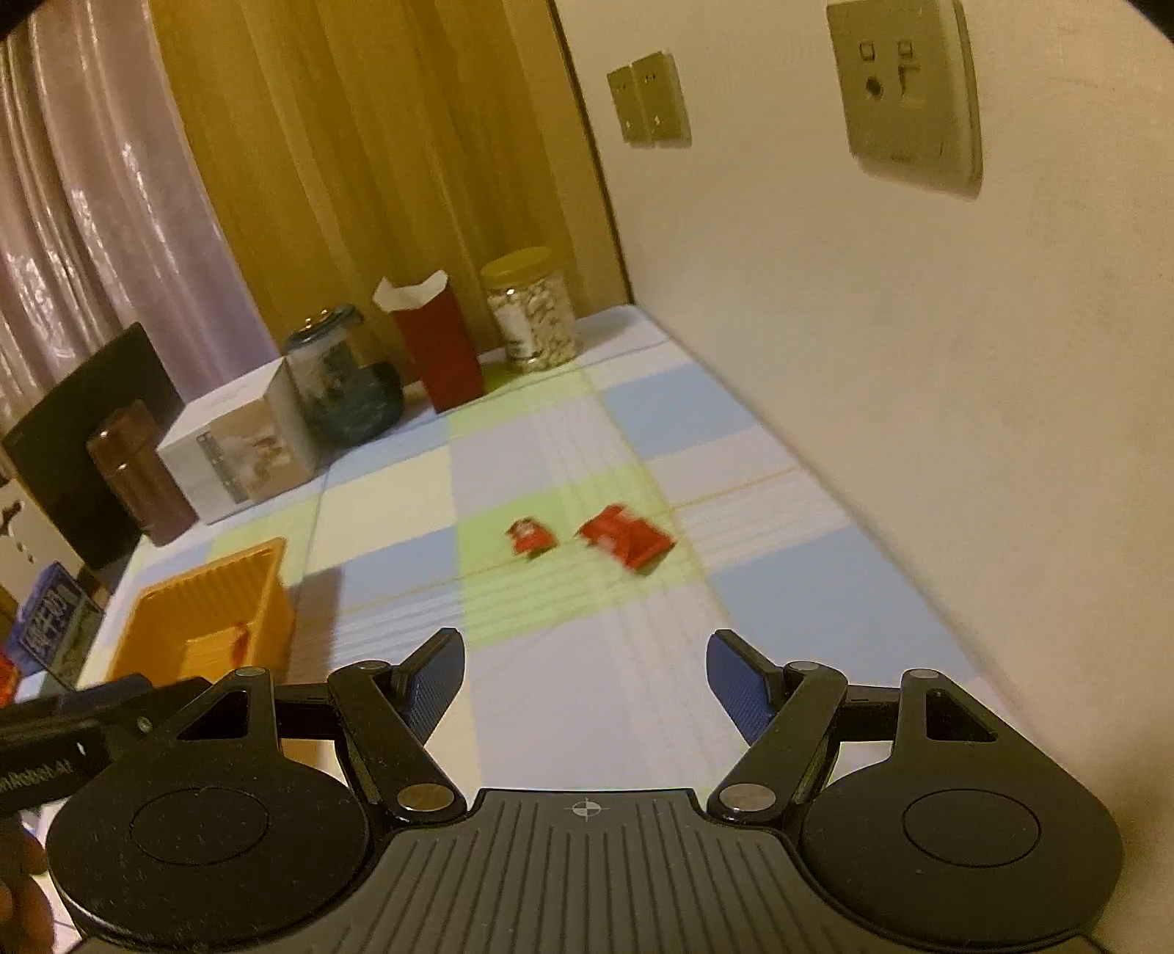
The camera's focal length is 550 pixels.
> If motion from the brown canister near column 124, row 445's position to the red packet near column 617, row 531's position continued one more equal step, would it end up to the left or right of the red packet near column 617, row 531?
right
> If the wrist camera were rolled a full turn about its viewing axis before the shot, which side of the brown canister would the red packet near column 617, row 531 appear on, right or left?
right
